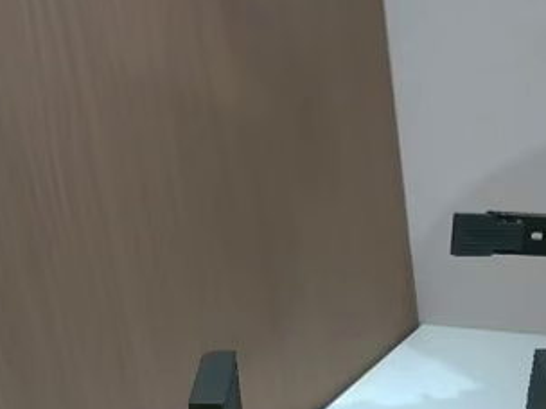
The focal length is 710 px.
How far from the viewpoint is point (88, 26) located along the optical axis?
49.3cm

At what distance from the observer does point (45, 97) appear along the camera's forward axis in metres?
0.468

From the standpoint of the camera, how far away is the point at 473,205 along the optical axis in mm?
811

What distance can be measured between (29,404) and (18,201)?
0.418 ft

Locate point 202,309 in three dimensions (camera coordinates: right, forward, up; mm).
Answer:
(-56, 582, -86)

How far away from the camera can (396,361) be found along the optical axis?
0.799m

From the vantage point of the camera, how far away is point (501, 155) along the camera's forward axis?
0.776 meters

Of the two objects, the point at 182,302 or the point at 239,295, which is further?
the point at 239,295

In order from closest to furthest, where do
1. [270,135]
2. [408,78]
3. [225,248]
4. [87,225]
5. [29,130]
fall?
1. [29,130]
2. [87,225]
3. [225,248]
4. [270,135]
5. [408,78]

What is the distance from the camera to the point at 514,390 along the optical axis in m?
0.684

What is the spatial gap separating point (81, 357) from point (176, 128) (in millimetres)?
185

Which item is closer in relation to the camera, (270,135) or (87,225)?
(87,225)

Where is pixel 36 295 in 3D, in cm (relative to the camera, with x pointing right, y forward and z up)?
(-14.7, 46.3, -5.8)

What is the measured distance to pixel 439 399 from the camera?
2.281ft

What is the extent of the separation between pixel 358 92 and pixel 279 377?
12.49 inches

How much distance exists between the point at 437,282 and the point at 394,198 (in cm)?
12.3

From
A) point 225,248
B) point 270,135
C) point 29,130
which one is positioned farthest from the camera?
point 270,135

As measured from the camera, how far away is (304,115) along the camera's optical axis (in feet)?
2.270

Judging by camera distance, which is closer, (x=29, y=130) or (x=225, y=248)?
(x=29, y=130)

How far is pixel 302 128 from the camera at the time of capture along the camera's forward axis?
27.14 inches

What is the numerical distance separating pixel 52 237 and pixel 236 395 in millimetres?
324

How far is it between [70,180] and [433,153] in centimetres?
47.1

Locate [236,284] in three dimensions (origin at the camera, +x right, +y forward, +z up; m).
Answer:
(-0.030, 0.615, -0.069)
